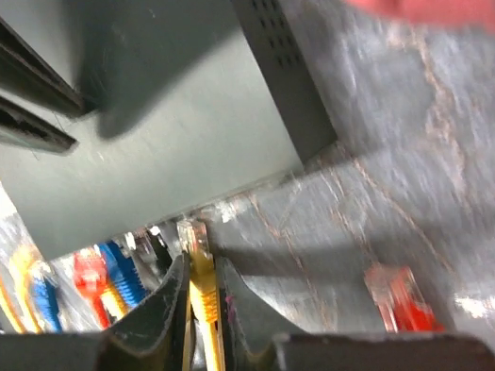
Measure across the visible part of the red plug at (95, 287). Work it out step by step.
Real size ≈ 1.3 cm
Edge pixels: (78, 289), (106, 287)
Apparent size = √((106 − 78)² + (289 − 287)²) = 28 px
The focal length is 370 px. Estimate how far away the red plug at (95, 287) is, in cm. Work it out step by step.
Distance from the camera = focal length × real size ÷ apparent size = 370 × 1.3 ÷ 28 = 17.2 cm
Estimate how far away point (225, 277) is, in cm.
11.8
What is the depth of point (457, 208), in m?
0.094
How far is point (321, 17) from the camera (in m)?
0.095
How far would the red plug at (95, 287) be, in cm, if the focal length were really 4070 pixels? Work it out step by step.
Distance from the camera = focal length × real size ÷ apparent size = 4070 × 1.3 ÷ 28 = 189.0 cm
